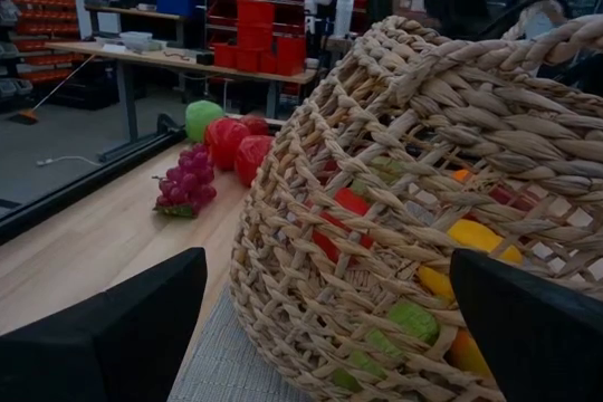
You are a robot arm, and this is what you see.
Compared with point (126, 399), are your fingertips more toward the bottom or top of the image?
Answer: Top.
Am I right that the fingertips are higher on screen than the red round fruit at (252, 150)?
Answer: No.
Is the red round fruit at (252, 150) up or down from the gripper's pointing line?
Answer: Down.
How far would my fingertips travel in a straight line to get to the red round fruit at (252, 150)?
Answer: 43.7 centimetres.
